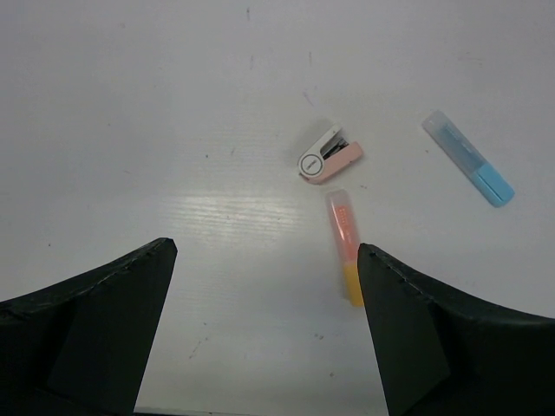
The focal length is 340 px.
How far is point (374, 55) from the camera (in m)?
0.37
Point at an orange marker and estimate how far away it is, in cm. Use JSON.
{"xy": [340, 210], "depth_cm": 34.3}
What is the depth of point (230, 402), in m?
0.34
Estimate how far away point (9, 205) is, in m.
0.37
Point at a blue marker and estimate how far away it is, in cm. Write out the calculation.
Pixel: (440, 127)
Edge pixels: (430, 116), (507, 202)
Span in pixels = √((507 − 430)² + (202 − 116)²) = 115 px
Real span ≈ 11.5 cm
Distance from the camera = focal length × real span / span in pixels = 340 × 11.5 / 115 = 34.0 cm
